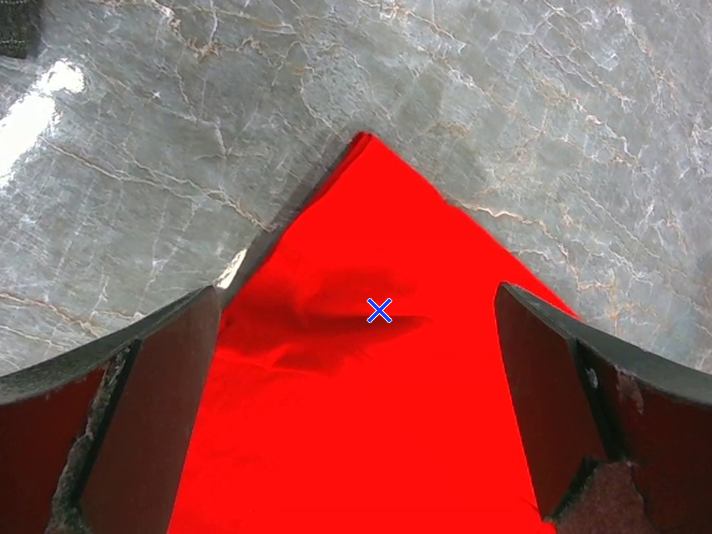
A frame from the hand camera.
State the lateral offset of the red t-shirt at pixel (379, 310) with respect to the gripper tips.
right by 11 mm
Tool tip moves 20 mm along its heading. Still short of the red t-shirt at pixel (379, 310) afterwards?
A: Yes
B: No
A
